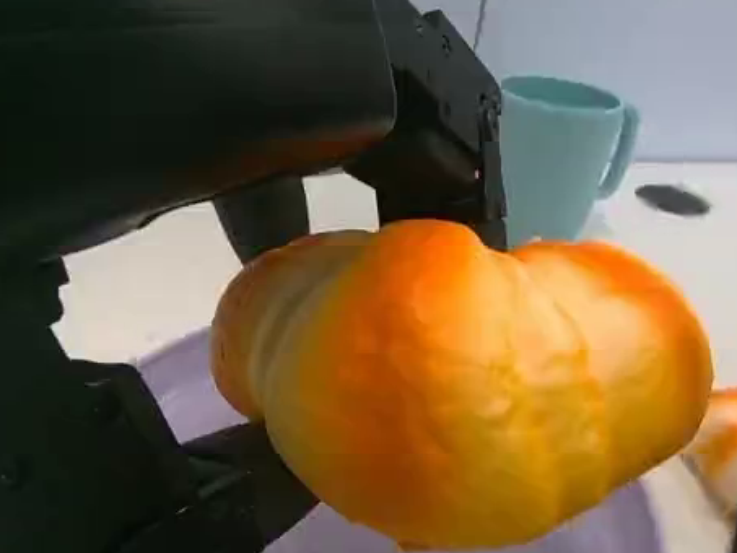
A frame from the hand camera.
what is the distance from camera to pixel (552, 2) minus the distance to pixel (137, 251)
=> It's 11.8 cm deeper.
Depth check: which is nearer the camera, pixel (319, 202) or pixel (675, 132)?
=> Pixel (319, 202).
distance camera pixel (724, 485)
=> 23.8 cm.
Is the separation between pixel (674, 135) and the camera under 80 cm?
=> yes
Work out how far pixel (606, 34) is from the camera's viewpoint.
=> Estimated at 52.1 cm.
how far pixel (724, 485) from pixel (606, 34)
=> About 40.3 cm, straight-line.
